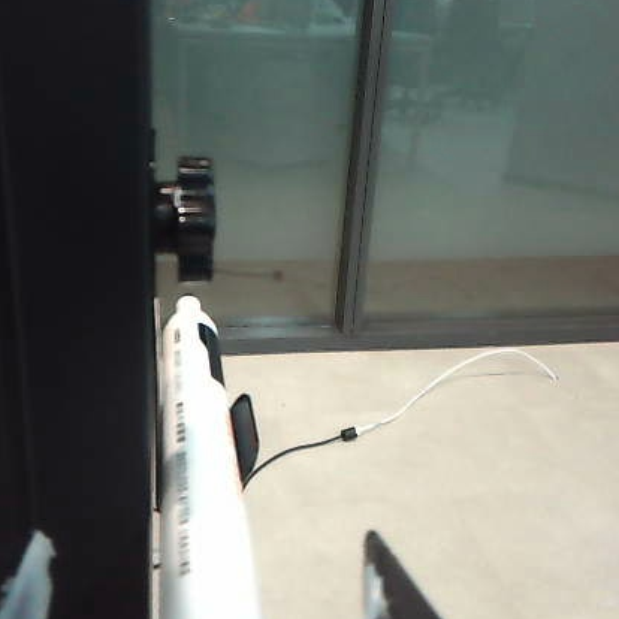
Centering the tool tip on the marker pen at [198, 489] calls for a sideways translation of 0.004 metres left.
Depth-wise, along the approach, the marker pen at [198, 489] lies in front of the fingers by 0.020 metres.
